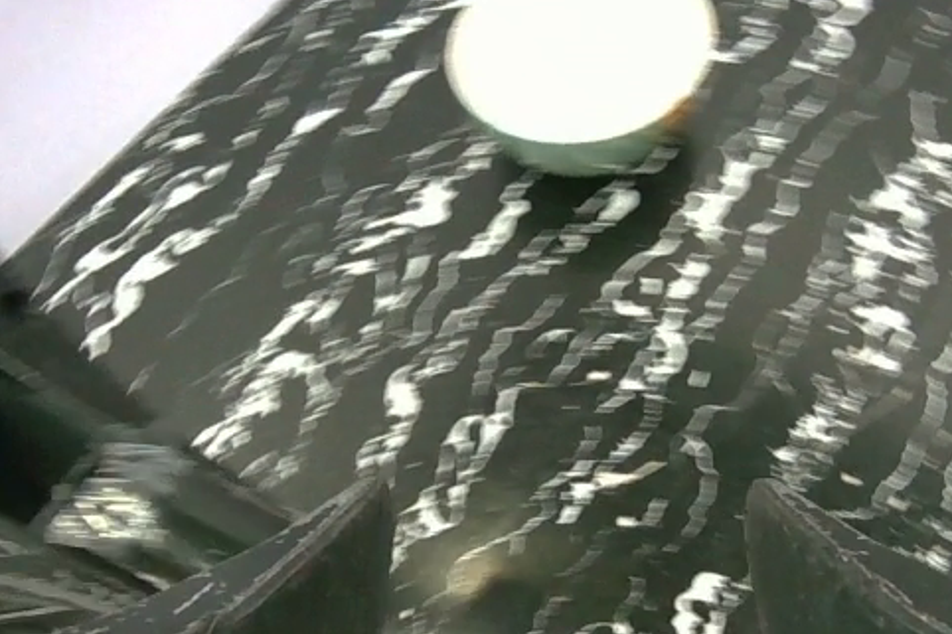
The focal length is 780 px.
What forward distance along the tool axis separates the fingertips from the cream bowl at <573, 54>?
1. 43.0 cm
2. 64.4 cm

1. 43.0 cm

